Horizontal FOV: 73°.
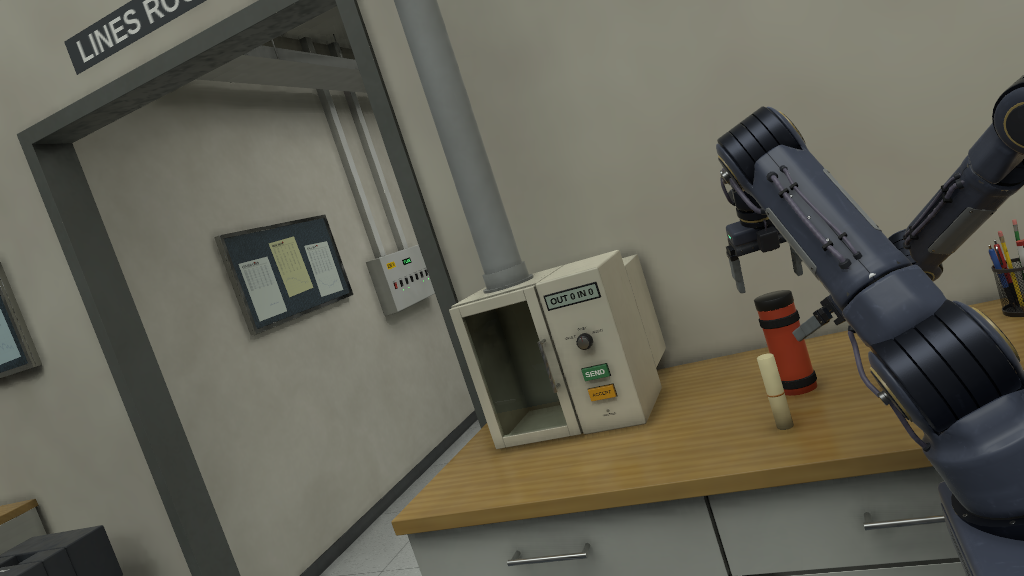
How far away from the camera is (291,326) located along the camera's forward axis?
363.2cm

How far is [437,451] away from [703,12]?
3.56 meters

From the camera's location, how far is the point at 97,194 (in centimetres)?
281.5

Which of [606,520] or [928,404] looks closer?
[928,404]

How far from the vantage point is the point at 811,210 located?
0.81 meters

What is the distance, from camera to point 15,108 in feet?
7.76

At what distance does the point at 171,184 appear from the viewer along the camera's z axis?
10.376 feet

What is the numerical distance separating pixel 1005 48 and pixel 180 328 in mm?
2988

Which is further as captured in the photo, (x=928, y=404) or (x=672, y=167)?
(x=672, y=167)

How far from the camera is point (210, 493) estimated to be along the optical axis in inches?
115.73

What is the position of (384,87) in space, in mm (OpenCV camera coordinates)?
(-341, -537, 1861)

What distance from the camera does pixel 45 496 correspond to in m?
2.77

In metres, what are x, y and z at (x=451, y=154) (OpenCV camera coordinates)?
(-0.132, -0.291, 1.517)

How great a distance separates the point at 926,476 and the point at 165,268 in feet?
9.62

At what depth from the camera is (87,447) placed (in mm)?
2616

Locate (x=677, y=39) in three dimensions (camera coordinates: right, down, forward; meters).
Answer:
(0.378, -0.568, 1.589)

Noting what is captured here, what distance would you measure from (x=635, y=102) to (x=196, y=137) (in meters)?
2.52

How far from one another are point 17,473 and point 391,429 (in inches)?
73.95

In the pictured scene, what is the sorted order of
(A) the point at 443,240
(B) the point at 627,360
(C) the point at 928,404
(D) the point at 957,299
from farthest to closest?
(A) the point at 443,240 → (D) the point at 957,299 → (B) the point at 627,360 → (C) the point at 928,404

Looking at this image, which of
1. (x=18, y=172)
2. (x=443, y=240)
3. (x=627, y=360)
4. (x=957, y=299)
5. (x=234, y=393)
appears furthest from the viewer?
(x=234, y=393)

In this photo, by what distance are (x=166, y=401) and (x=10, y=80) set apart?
47.88 inches

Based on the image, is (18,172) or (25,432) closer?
(18,172)

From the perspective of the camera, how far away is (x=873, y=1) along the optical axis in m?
1.44
